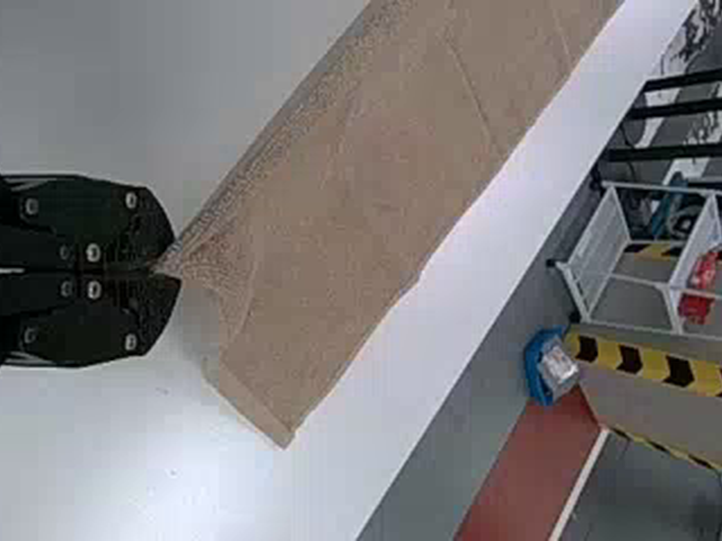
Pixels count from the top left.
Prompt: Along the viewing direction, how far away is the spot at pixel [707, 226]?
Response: The distance from the camera to the spot at pixel [707, 226] is 81.9 in.

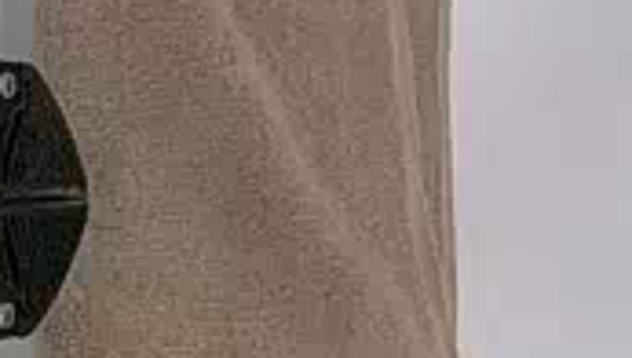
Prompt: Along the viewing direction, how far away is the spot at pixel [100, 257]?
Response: The distance from the camera to the spot at pixel [100, 257] is 9.9 in.

